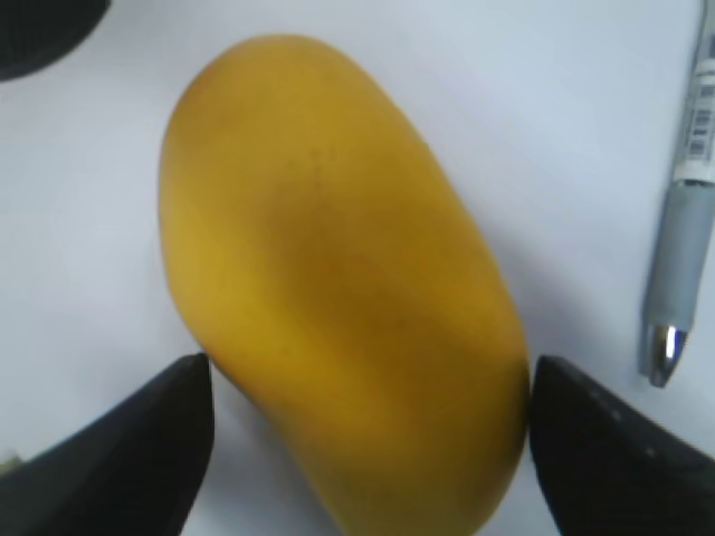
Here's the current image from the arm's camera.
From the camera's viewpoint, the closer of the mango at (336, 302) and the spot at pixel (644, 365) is the mango at (336, 302).
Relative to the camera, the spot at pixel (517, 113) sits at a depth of 15cm.
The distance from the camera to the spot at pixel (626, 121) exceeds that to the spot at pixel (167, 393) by 5cm.
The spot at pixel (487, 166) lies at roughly 15cm from the camera.
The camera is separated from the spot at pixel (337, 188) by 10cm.
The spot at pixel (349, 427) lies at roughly 10cm from the camera.
